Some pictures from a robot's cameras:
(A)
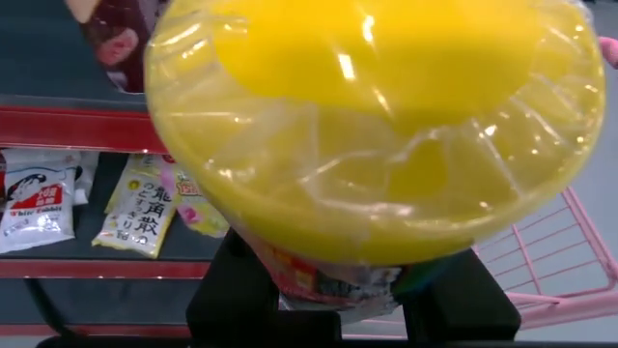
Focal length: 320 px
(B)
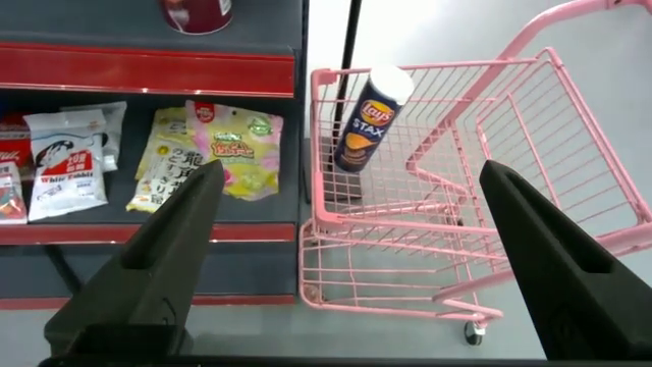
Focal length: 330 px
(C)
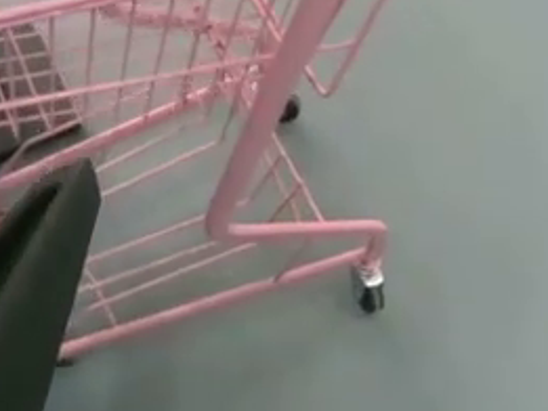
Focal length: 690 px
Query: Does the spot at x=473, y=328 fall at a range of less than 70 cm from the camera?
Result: no
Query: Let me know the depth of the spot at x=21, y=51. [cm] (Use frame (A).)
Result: 32.1
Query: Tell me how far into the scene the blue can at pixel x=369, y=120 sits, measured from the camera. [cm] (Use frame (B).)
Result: 52.1
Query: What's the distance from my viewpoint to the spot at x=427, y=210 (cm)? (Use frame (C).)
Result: 122.7
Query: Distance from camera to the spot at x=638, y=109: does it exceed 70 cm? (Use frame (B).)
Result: yes
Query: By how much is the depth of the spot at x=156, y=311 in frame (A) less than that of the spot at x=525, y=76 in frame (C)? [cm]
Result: 44.5
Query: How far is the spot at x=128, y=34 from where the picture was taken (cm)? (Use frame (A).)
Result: 24.3
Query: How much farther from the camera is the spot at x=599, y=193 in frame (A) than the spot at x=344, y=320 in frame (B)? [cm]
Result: 42.5
